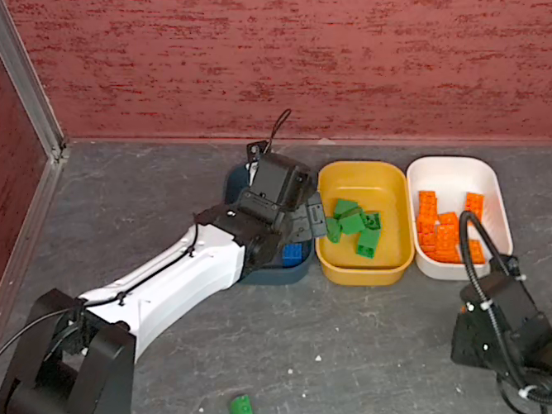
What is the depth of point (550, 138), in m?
1.276
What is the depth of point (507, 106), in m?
1.194
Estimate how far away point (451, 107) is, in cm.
119.5
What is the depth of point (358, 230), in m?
1.059
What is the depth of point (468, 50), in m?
1.091
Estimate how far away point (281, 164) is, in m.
0.702
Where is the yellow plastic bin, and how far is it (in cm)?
(380, 187), 113.9 cm
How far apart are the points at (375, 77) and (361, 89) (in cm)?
4.3
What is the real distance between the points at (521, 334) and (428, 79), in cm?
62.8
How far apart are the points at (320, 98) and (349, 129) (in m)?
0.103
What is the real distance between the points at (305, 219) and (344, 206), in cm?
28.7
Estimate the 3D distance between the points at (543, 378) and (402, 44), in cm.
67.0
